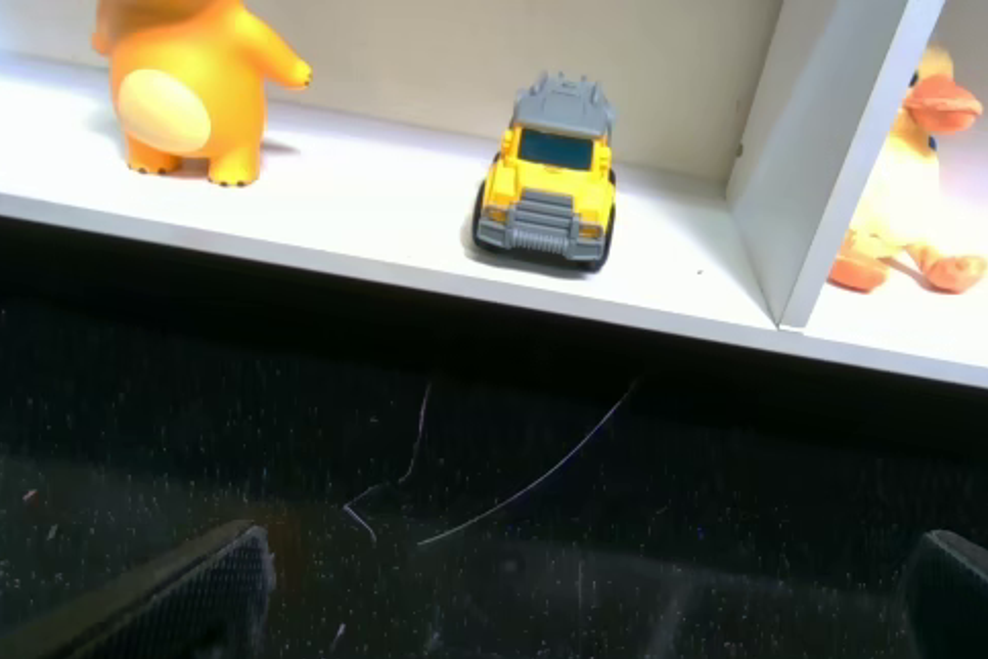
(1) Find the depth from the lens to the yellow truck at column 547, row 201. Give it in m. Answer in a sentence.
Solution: The yellow truck at column 547, row 201 has a depth from the camera of 0.283 m.
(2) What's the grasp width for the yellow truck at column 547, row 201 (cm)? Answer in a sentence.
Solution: A grasp on the yellow truck at column 547, row 201 requires a jaw opening of about 5.4 cm.
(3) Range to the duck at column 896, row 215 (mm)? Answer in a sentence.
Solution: Along the camera's viewing axis, the duck at column 896, row 215 is 340 mm out.
